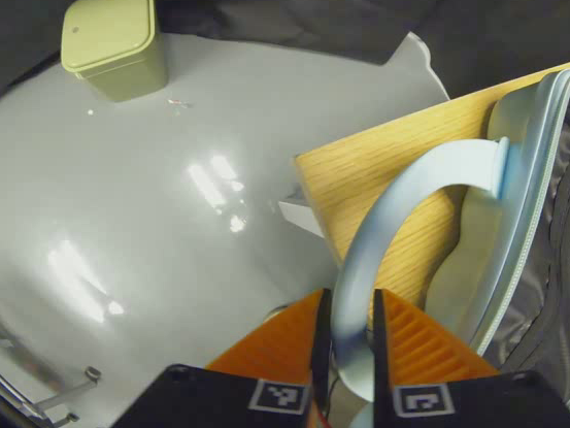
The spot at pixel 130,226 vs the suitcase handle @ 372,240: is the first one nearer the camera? No
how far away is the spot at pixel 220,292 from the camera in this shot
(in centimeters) It's roughly 90.5 centimeters from the lens.
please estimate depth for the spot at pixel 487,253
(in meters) About 0.131 meters from the camera.
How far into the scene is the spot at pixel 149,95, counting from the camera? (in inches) About 32.3 inches.
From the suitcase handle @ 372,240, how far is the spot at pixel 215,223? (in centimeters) Approximately 80.3 centimeters.
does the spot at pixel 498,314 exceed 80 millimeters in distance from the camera Yes
